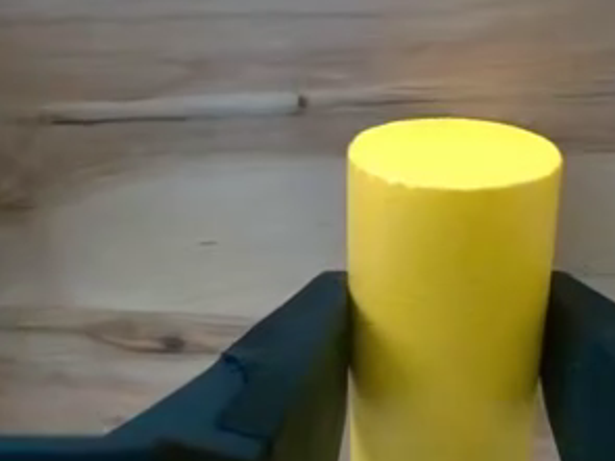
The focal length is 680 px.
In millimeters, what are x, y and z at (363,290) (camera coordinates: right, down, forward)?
(8, 8, 94)

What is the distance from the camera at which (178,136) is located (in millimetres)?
133

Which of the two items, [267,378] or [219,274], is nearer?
[267,378]

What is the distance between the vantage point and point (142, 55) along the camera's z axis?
0.13 meters

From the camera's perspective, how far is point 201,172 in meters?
0.14

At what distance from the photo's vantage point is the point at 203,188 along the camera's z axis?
0.14 metres

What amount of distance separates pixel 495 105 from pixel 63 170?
0.09 metres

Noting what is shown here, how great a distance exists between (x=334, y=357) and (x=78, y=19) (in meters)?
0.09

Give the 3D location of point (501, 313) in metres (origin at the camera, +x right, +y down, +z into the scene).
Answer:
(0.026, 0.011, 0.088)

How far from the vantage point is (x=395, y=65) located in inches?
4.47

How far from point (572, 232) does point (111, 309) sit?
0.336 feet

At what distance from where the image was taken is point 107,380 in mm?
169

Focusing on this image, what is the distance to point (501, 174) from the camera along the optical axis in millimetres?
84

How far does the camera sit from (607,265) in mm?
115

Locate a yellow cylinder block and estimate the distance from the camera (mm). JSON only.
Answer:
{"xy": [451, 320], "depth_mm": 88}

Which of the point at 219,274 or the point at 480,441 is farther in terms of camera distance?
the point at 219,274

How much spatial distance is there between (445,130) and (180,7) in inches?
2.16

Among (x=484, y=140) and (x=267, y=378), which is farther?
(x=484, y=140)
